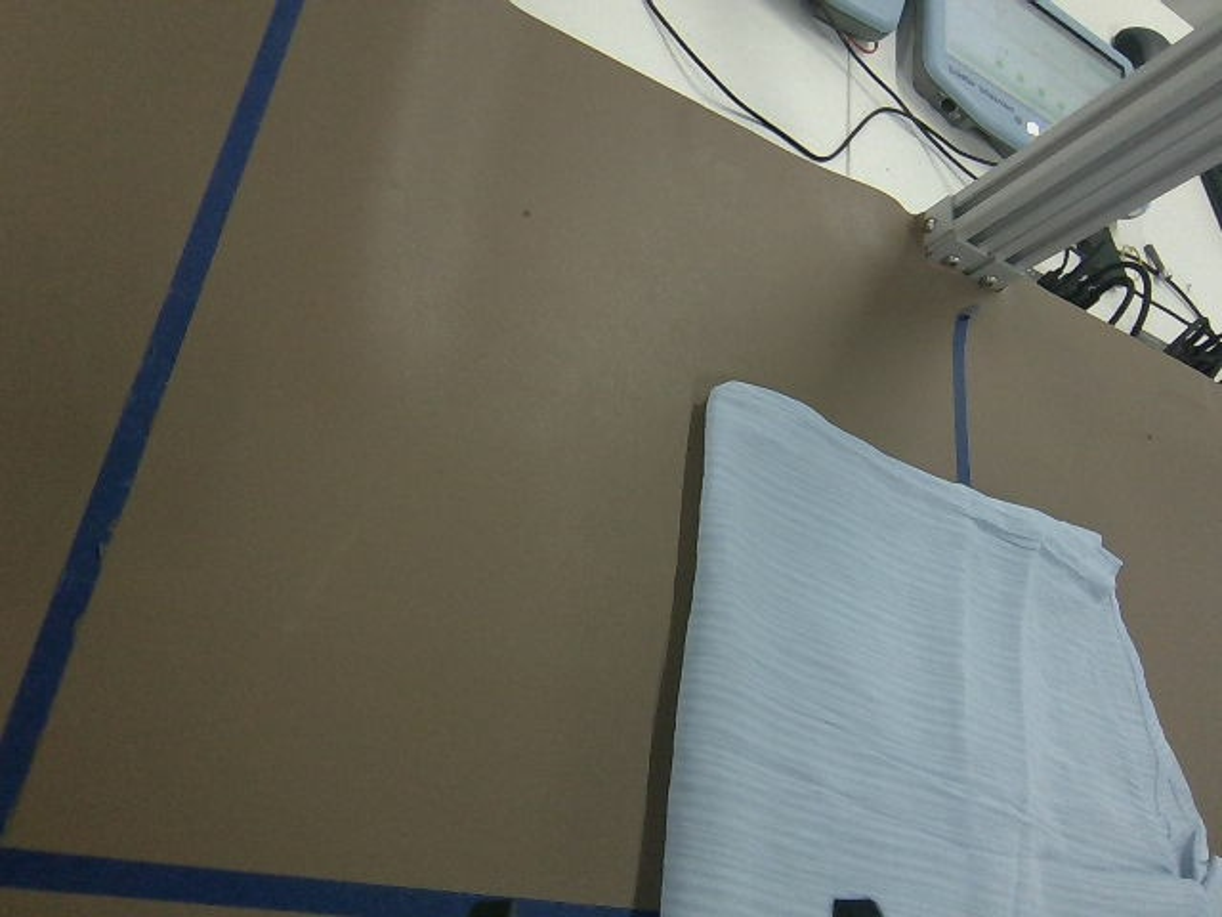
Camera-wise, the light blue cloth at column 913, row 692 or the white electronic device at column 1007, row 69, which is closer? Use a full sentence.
Of the light blue cloth at column 913, row 692 and the white electronic device at column 1007, row 69, nearest the camera position is the light blue cloth.
